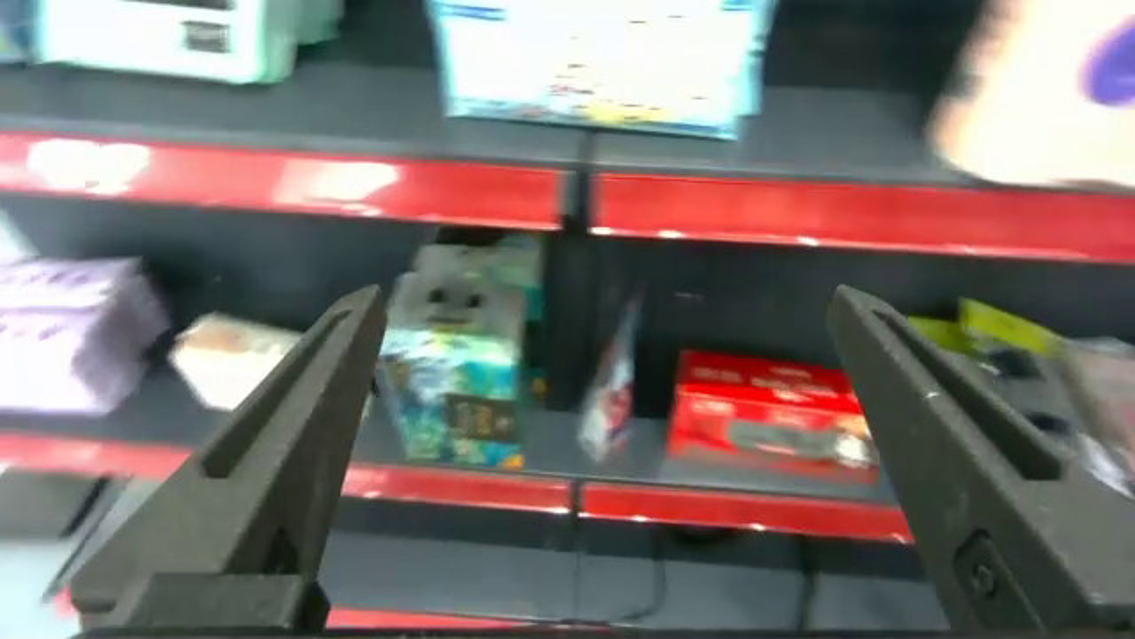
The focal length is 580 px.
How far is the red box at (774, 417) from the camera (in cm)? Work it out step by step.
Physical span ≈ 11.1 cm
Edges: (769, 457), (782, 362)
Span in pixels = √((782 − 769)² + (457 − 362)²) = 96 px
Depth = focal length × physical span / span in pixels = 580 × 11.1 / 96 = 67.1 cm
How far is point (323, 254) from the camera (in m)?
0.818
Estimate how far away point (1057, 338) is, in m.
0.797
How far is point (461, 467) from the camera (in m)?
0.670
